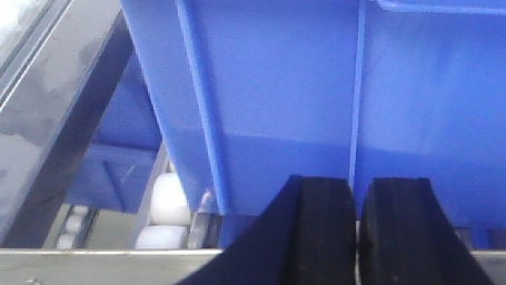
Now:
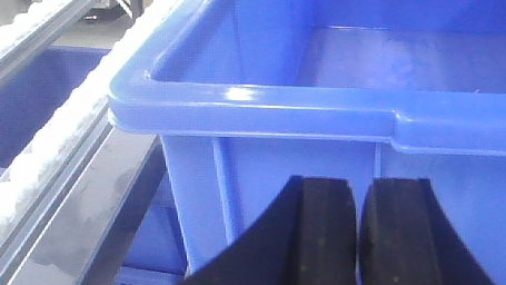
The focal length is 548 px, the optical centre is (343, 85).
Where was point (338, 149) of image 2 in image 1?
[317, 8]
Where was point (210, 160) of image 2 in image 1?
[175, 20]
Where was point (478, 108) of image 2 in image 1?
out of view
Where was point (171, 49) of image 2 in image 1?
out of view
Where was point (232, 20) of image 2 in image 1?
out of view
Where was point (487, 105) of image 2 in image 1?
out of view
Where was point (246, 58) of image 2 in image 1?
out of view
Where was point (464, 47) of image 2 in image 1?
out of view
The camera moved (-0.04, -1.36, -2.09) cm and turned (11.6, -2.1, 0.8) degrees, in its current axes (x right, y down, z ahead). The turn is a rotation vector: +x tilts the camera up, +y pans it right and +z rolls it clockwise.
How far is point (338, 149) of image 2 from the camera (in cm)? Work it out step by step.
In image 1: (317, 8)
Lens distortion: small
With the camera's turn undone = (317, 8) rotated by (-11.6, 2.1, -0.8) degrees = (337, 120)
Shift in y = 120 - 149 = -29 px
Pixels from centre = 120 - 85 = 35 px
Depth = (focal length * move down - pixels from centre * move ahead) / shift = (548 * (-1.36) - 35 * (-2.09)) / (-29) = (-745.28 - (-73.15)) / (-29) = -672.13 / (-29) = 23.2 cm
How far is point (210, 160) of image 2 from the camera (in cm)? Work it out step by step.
In image 1: (175, 20)
Lens distortion: small
With the camera's turn undone = (175, 20) rotated by (-11.6, 2.1, -0.8) degrees = (197, 134)
Shift in y = 134 - 160 = -26 px
Pixels from centre = 134 - 85 = 49 px
Depth = (focal length * move down - pixels from centre * move ahead) / shift = (548 * (-1.36) - 49 * (-2.09)) / (-26) = (-745.28 - (-102.41)) / (-26) = -642.87 / (-26) = 24.7 cm
